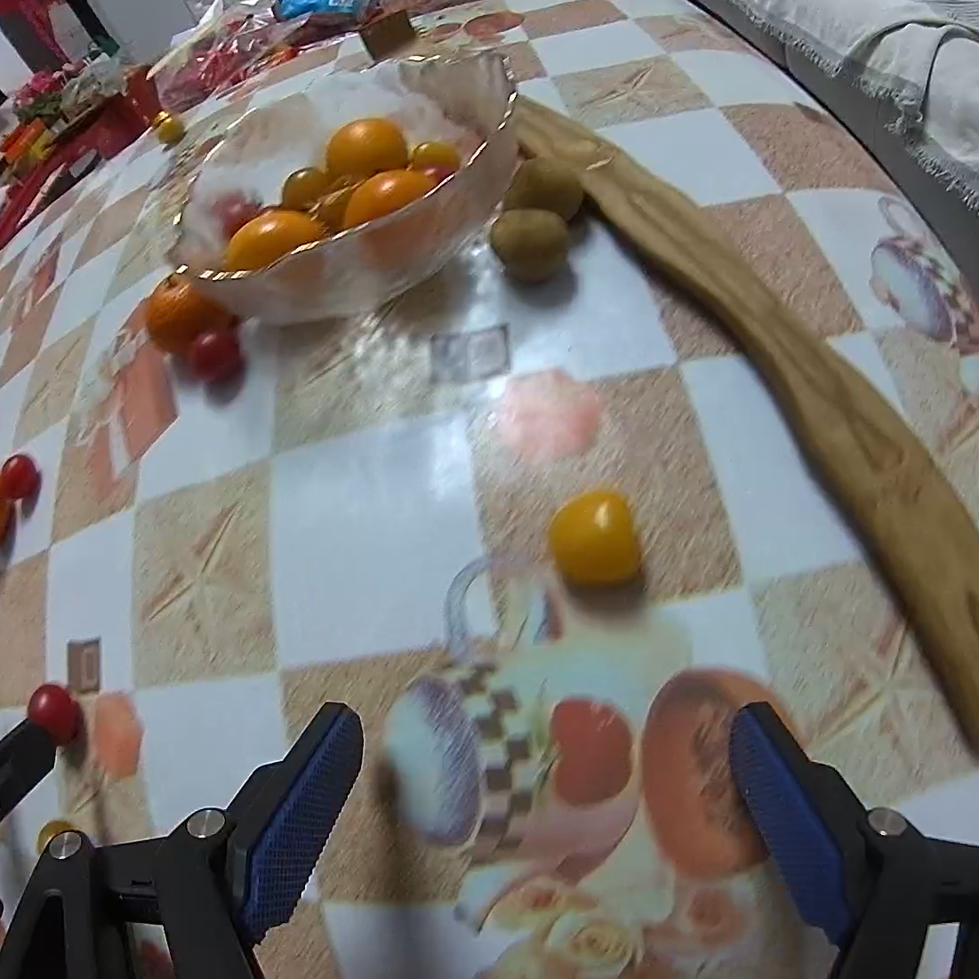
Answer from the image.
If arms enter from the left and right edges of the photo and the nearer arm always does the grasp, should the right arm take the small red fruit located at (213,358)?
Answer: No.
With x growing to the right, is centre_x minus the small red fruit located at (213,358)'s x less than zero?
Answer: No.
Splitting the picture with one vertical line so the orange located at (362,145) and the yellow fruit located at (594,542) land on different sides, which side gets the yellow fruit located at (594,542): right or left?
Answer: Right.
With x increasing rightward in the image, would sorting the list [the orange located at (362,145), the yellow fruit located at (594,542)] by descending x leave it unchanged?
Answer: No.
